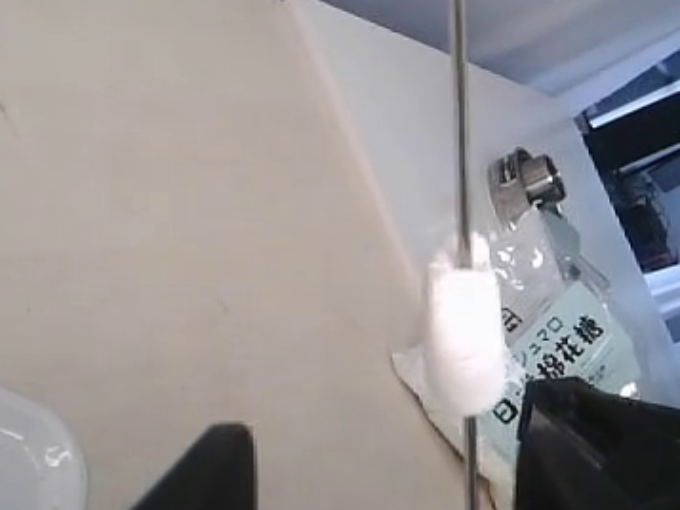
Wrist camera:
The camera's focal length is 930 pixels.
Q1. How far does the camera sit from the spot at 61,59? [metres]
A1. 0.569

Q2. Quick one: the spot at 128,372 or the spot at 71,461, which is farther out from the camera?
A2. spot at 128,372

Q3. Depth of the spot at 0,373 from the viewer? [metres]
A3. 0.425

